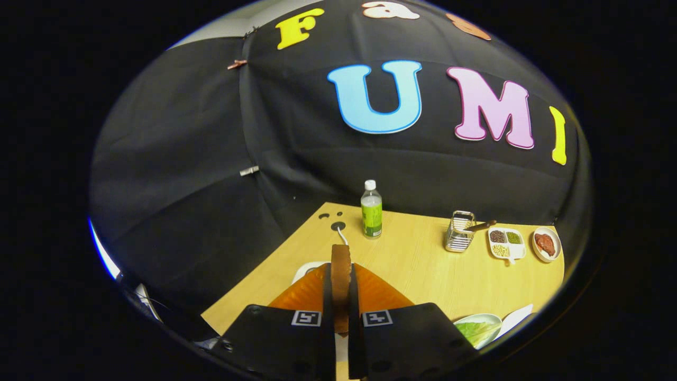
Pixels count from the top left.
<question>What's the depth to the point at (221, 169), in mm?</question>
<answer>653 millimeters</answer>
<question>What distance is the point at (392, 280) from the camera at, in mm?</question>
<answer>381 millimeters</answer>
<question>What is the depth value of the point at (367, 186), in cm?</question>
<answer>49 centimeters</answer>
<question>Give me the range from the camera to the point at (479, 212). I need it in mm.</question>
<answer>525 millimeters</answer>
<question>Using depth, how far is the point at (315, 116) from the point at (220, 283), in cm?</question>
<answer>103 centimeters</answer>
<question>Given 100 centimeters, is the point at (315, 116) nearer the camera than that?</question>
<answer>yes</answer>
